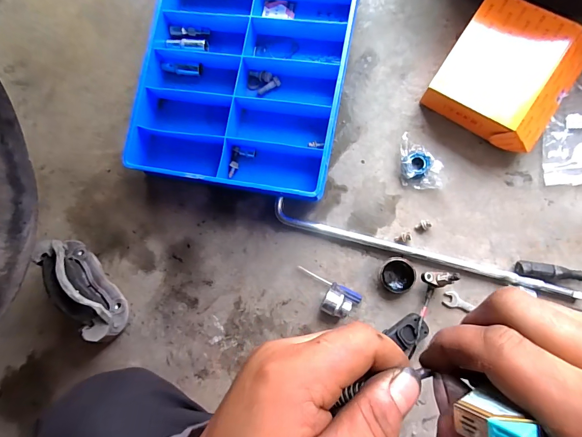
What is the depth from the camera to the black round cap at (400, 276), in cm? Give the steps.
Edge pixels: (397, 257), (397, 294)
True span across the line of sight ~ 6.2 cm
Apparent span = 294 - 257 = 37 px
Focal length ~ 330 px
Depth = focal length * true span / apparent span = 330 * 6.2 / 37 = 55.3 cm
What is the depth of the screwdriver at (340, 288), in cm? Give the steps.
Edge pixels: (299, 266), (360, 302)
True span across the line of sight ~ 12.1 cm
Apparent span = sqrt((360 - 299)**2 + (302 - 266)**2) = 71 px
Depth = focal length * true span / apparent span = 330 * 12.1 / 71 = 56.2 cm
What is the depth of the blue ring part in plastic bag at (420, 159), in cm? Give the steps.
Edge pixels: (406, 131), (406, 186)
True span across the line of sight ~ 9.1 cm
Apparent span = 186 - 131 = 55 px
Depth = focal length * true span / apparent span = 330 * 9.1 / 55 = 54.6 cm
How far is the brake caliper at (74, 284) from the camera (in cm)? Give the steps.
Edge pixels: (45, 240), (114, 339)
True span across the line of sight ~ 21.3 cm
Apparent span = sqrt((114 - 45)**2 + (339 - 240)**2) = 121 px
Depth = focal length * true span / apparent span = 330 * 21.3 / 121 = 58.1 cm
